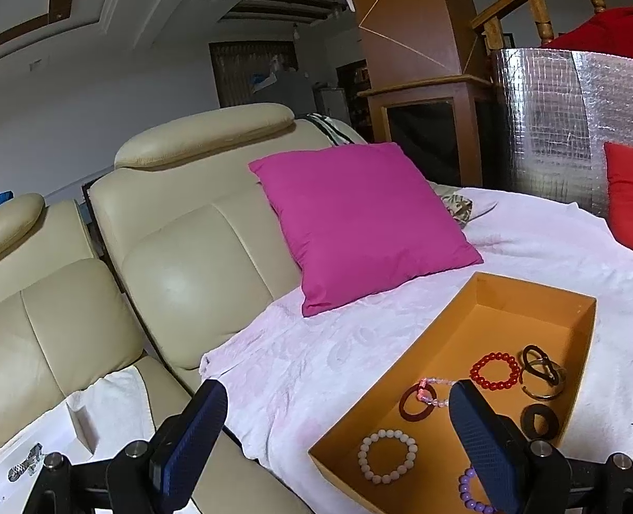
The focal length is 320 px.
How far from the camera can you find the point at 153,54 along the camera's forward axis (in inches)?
125.76

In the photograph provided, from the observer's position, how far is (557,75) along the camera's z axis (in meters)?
0.736

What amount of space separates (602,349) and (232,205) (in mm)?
725

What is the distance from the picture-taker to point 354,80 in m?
4.328

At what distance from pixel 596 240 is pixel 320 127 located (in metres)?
0.894

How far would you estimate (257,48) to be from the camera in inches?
161.53

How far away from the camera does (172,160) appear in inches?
26.97

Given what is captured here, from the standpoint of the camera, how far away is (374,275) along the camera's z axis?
1.869 ft

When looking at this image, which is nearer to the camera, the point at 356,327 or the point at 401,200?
the point at 356,327

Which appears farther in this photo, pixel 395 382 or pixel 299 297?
pixel 299 297

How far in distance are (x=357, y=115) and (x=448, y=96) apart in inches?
160.27

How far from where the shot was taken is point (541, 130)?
2.884ft

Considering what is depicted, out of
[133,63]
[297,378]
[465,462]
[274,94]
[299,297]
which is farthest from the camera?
[274,94]

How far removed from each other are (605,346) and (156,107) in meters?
4.485

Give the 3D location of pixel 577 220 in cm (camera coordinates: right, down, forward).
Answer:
(63.8, -11.7, 59.4)

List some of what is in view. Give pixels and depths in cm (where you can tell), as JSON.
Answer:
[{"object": "white box", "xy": [31, 466]}, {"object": "dark ring", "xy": [421, 397]}, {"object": "cream leather sofa", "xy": [190, 252], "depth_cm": 59.2}, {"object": "orange tray", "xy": [461, 305], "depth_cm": 42.0}, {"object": "magenta cushion", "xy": [361, 222], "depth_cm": 59.6}]

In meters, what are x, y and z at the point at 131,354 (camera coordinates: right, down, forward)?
(-0.414, 0.201, 0.600)

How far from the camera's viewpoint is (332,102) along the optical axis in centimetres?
464.9
